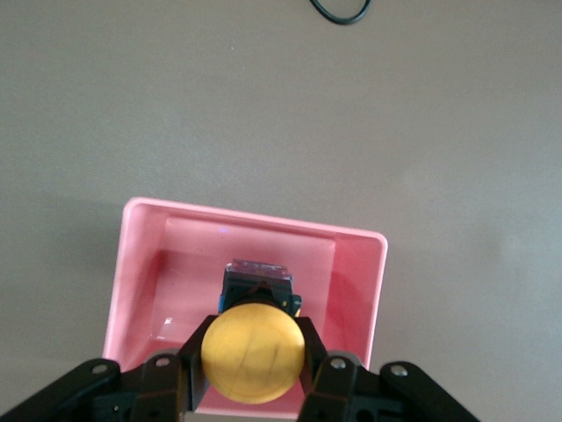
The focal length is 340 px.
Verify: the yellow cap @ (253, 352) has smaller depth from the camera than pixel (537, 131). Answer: Yes.
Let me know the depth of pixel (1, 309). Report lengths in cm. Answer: 22.8 cm.
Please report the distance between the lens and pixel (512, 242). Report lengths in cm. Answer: 28.5 cm.
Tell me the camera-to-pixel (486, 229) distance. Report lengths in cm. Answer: 28.1 cm.
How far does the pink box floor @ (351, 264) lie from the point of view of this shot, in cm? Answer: 22.8 cm.
